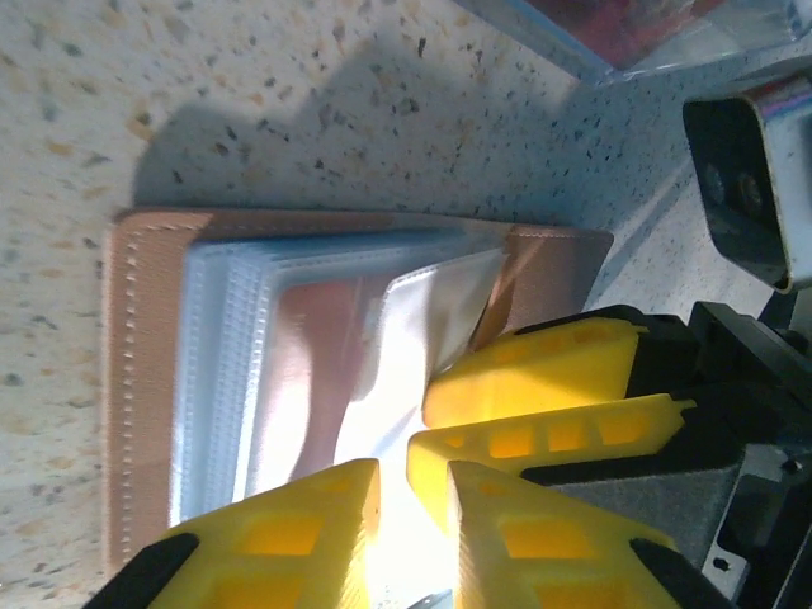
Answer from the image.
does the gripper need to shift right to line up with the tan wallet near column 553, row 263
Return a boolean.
True
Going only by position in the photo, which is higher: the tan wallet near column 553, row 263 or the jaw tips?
The tan wallet near column 553, row 263.
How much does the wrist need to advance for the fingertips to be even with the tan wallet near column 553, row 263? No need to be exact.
Approx. 9 cm.
